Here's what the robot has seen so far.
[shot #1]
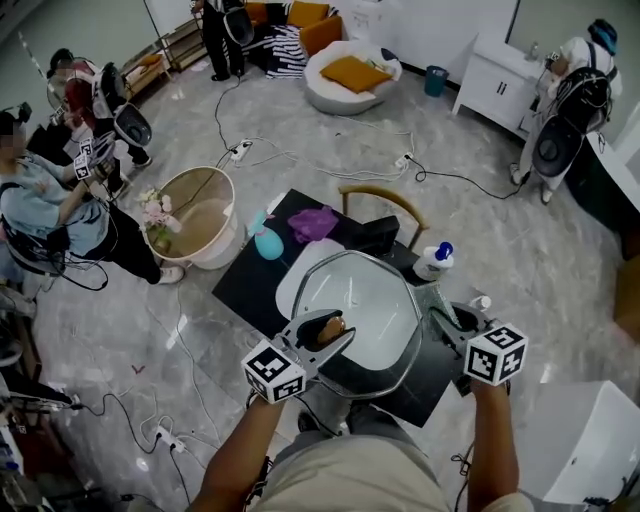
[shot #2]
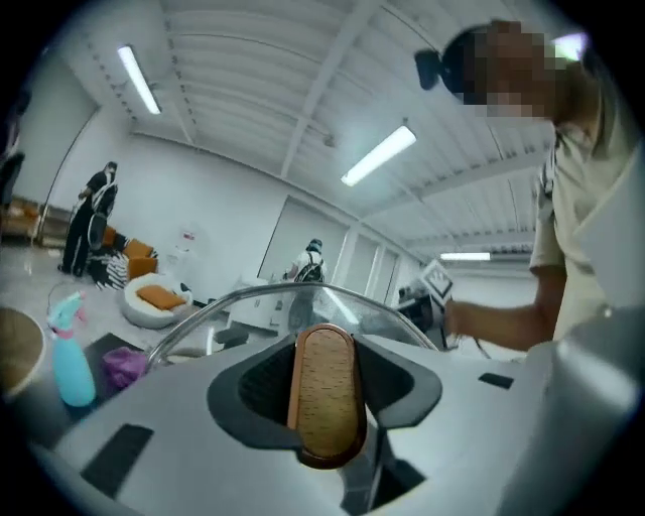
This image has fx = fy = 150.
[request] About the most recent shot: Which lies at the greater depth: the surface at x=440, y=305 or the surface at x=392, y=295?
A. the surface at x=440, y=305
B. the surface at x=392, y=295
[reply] B
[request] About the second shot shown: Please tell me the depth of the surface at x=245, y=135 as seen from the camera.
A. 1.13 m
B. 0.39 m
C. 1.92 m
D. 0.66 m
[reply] C
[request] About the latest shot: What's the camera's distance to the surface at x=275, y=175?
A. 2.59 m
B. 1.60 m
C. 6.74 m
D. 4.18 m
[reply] A
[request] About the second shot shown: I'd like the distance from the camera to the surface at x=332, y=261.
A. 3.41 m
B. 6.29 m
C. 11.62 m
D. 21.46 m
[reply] A
